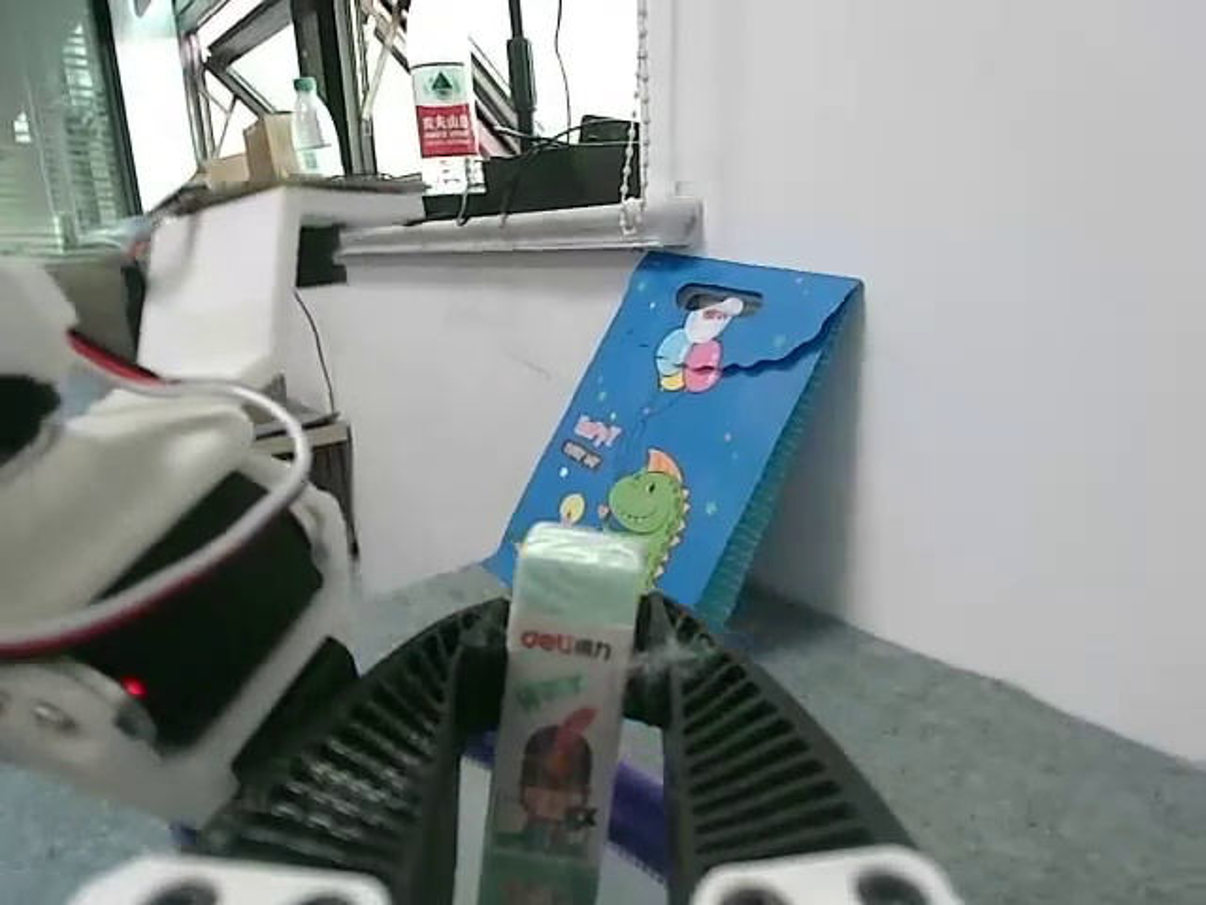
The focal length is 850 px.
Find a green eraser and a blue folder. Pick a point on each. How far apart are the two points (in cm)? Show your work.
Green eraser: pixel (558, 738), depth ≈ 11.7 cm
Blue folder: pixel (698, 436), depth ≈ 52.3 cm
Gap across the image ≈ 7.5 cm
Depth gap = 52.3 − 11.7 = 40.6 cm
Straight-line distance = √(gap across the image² + depth gap²) = √(7.5² + 40.6²) = 41.3 cm
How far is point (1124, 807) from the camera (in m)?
0.38
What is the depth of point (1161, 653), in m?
0.41
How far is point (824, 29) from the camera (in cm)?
48.6
